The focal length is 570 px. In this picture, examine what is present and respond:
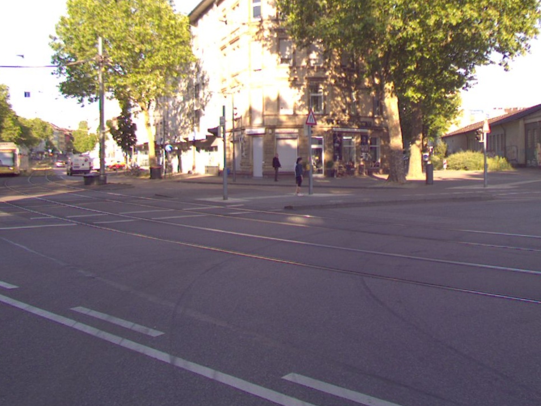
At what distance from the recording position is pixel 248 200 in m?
21.7

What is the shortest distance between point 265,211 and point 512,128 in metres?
43.6

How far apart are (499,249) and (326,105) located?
3327 centimetres

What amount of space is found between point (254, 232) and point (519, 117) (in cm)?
4672

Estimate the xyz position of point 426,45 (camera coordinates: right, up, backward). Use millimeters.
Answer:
(7844, 7641, -27180)

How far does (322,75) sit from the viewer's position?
135ft

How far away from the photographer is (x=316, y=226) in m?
13.1

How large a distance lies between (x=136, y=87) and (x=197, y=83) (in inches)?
434

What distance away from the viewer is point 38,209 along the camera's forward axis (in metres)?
20.4

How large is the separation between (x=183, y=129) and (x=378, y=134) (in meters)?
25.4

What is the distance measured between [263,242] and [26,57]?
15.8 meters

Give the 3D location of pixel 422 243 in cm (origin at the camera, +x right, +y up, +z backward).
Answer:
(270, -70, -992)

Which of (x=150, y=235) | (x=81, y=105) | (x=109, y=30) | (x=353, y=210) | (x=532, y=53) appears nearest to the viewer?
(x=150, y=235)

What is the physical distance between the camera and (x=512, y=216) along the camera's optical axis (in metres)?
13.9

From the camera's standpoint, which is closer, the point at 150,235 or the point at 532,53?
the point at 150,235

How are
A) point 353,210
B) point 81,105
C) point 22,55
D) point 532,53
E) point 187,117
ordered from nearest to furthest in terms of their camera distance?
point 353,210, point 22,55, point 532,53, point 81,105, point 187,117

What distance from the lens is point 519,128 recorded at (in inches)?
1988

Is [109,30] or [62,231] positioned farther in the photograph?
[109,30]

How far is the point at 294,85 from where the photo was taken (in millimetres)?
41459

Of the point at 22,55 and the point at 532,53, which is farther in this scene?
the point at 532,53

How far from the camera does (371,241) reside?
33.6ft

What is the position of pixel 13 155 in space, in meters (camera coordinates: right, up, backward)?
(-26.45, 4.91, -61.35)

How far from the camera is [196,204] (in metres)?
20.7
